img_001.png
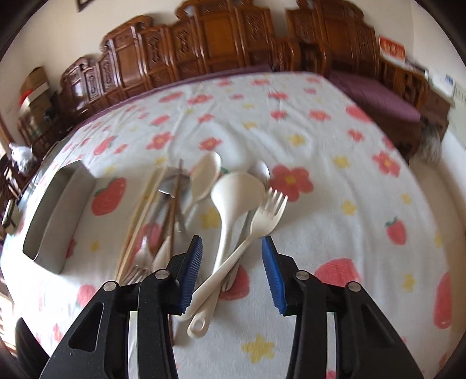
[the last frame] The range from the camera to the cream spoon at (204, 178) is 0.210 meters.
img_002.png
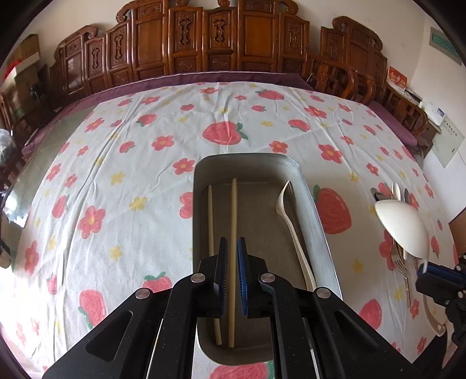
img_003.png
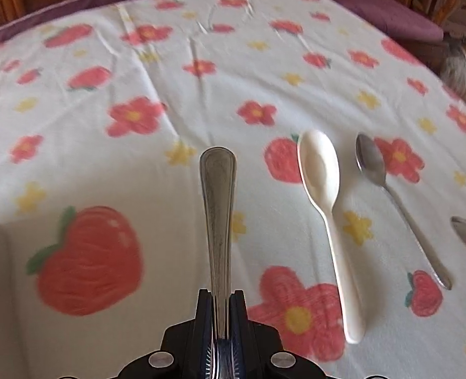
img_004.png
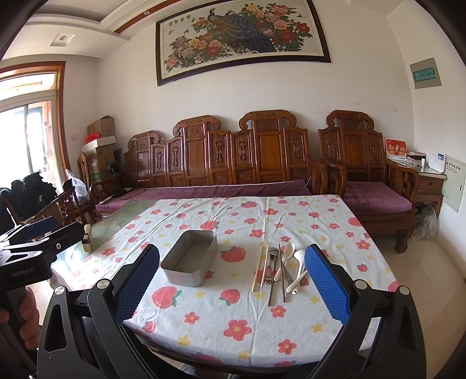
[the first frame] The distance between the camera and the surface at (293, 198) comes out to 0.187 meters.
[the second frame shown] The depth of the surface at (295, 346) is 0.040 meters.
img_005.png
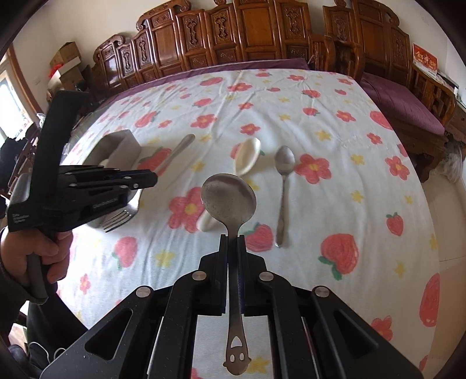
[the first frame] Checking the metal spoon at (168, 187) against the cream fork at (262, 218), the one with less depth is the cream fork.
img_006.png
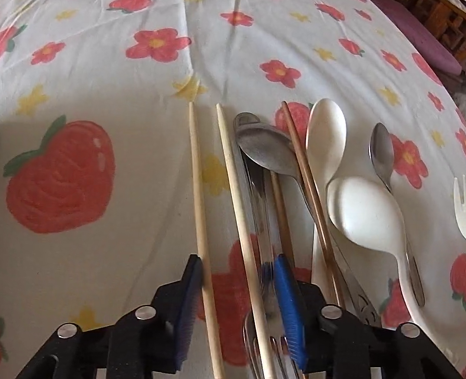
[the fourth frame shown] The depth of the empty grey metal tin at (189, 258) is 0.548 meters.
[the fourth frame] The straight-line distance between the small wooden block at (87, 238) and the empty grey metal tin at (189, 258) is 0.501 meters.
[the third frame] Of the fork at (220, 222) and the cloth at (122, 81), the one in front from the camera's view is the fork.
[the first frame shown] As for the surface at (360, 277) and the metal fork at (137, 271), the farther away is the metal fork at (137, 271).
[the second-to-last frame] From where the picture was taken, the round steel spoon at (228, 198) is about 0.134 meters away.
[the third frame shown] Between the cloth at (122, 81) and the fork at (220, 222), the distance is 0.233 meters.
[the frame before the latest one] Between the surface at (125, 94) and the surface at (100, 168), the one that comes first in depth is the surface at (100, 168).
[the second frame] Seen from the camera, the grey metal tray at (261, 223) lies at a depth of 0.214 meters.
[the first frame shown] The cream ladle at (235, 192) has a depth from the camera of 0.168 meters.
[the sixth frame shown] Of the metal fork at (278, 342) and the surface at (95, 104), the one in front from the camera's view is the metal fork at (278, 342).
